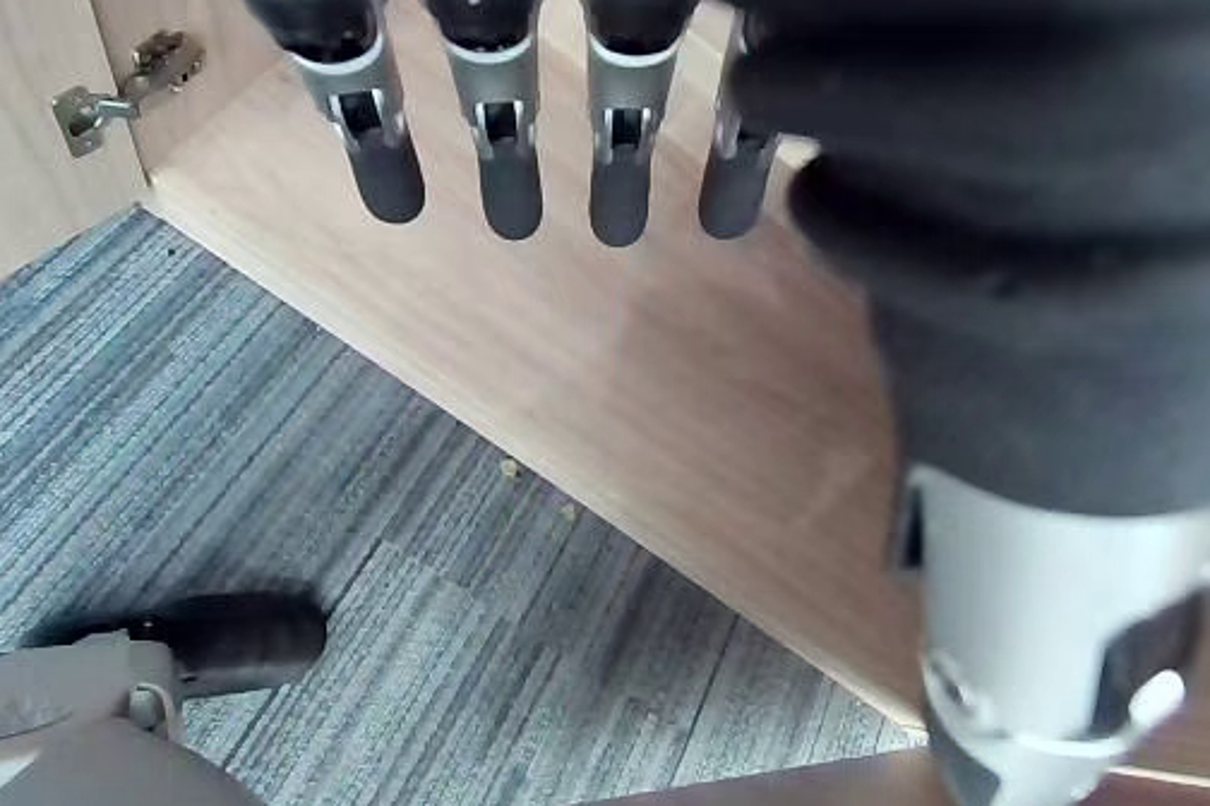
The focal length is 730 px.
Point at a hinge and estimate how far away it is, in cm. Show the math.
Position in the image: (169, 58)
Edge pixels: (63, 131), (201, 44)
Size in pixels = √((201 - 63)² + (131 - 44)²) = 163 px
Physical size ≈ 10.0 cm
Depth = focal length · physical size / size in pixels = 730 · 10.0 / 163 = 44.8 cm
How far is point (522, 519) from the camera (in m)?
0.623
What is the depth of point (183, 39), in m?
0.464
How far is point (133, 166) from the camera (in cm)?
51.0
